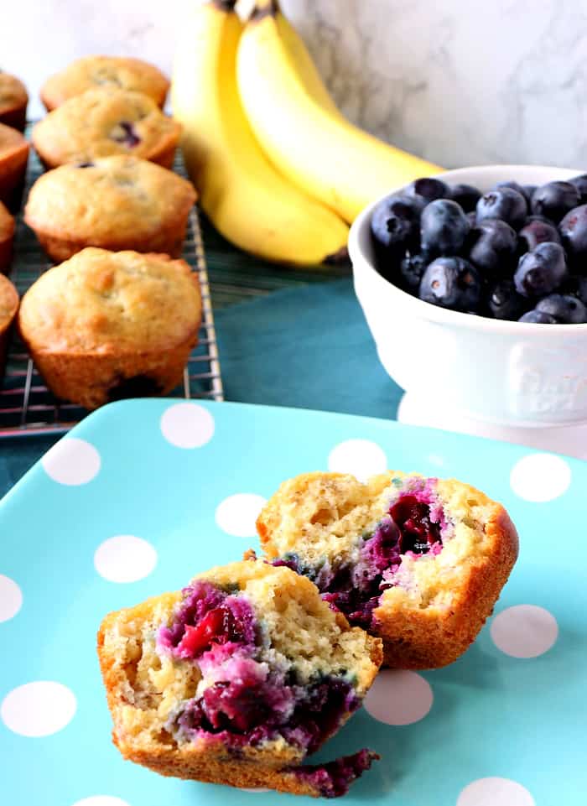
Measured from the camera, the point at column 423, row 2 sits behind the muffin at pixel column 236, row 679 by 295 mm.
Looking at the golden muffin top at pixel column 112, row 304 and the blueberry at pixel column 451, row 284, what sits nearer the lens is the blueberry.
The camera depth at the point at column 203, row 642 is 363 mm.
Going straight from the blueberry at pixel column 451, row 284 to the muffin at pixel column 236, row 679 covers 146 mm.
The depth of the point at column 443, row 14 is 647 mm.
The Euclidean distance from the golden muffin top at pixel column 112, row 304 to the point at column 443, row 14 measures 244 mm.
The distance of the point at column 9, row 402 from the point at column 203, row 642 is about 183 mm.
